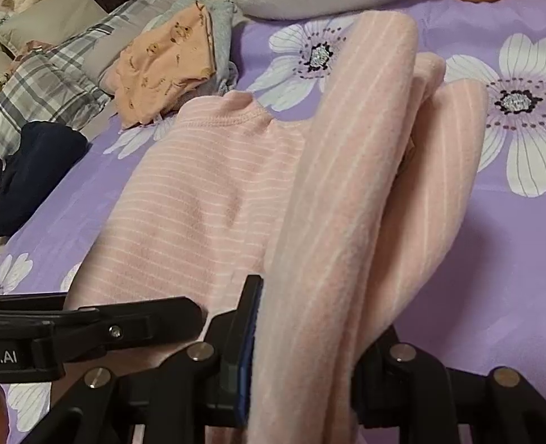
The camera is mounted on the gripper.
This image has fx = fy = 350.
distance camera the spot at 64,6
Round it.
98 cm from the camera.
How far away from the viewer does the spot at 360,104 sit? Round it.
It's about 8 cm away.
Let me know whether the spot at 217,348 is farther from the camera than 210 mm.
no
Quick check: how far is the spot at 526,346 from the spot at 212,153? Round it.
Around 21 cm, point to point.
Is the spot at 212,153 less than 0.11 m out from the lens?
no
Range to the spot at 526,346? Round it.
15 cm, roughly.
